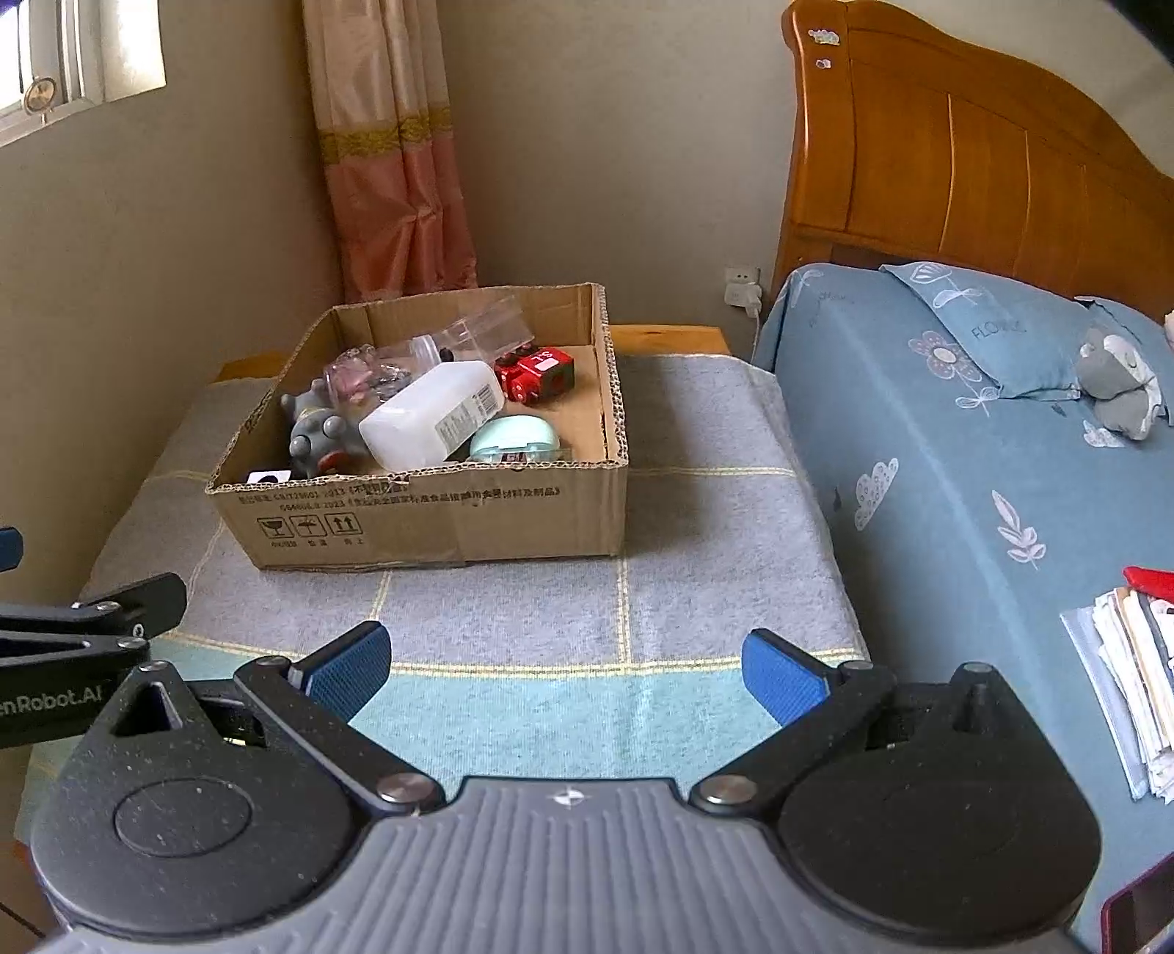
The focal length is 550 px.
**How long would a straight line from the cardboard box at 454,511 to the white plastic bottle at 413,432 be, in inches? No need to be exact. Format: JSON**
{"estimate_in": 3}

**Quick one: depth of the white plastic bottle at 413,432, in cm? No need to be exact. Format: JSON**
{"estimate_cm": 33}

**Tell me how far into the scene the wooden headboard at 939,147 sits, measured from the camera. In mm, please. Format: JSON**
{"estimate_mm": 773}

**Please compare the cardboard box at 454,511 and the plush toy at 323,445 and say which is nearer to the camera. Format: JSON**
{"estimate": "cardboard box"}

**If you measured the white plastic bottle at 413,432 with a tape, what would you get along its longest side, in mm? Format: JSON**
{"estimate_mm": 102}

